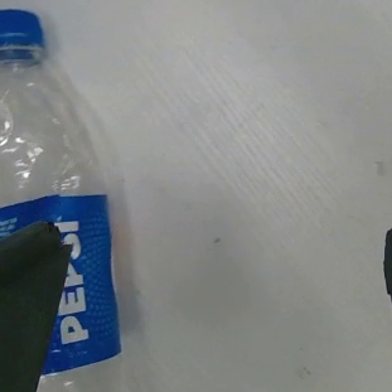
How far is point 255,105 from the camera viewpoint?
29.2 centimetres

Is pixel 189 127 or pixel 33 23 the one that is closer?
pixel 33 23

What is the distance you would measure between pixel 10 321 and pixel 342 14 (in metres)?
0.244

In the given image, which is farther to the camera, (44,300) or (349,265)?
(349,265)

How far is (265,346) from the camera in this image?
0.299 m

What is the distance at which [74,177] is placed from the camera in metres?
0.264

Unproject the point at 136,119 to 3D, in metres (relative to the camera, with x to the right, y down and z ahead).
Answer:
(-0.031, -0.041, 0.292)

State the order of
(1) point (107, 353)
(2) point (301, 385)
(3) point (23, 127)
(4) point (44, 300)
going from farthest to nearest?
(2) point (301, 385)
(3) point (23, 127)
(1) point (107, 353)
(4) point (44, 300)

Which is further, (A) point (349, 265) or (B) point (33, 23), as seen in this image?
(A) point (349, 265)

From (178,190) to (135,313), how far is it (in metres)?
0.069

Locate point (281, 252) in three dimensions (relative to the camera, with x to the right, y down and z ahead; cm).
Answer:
(4.7, 3.1, 29.7)

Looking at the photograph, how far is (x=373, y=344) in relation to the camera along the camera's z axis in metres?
0.300

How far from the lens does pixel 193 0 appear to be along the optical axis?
28.8 centimetres

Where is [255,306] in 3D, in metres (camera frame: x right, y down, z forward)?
(0.033, 0.060, 0.298)

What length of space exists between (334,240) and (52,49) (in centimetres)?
18.2

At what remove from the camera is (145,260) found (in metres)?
0.296

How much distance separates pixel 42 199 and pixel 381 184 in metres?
0.177

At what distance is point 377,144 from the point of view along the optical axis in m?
0.294

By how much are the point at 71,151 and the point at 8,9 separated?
0.073 meters

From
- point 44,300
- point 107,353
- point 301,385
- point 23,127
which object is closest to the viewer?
point 44,300

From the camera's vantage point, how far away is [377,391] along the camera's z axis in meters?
0.302

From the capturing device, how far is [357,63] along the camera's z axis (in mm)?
292

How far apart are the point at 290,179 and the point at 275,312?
7.3 cm
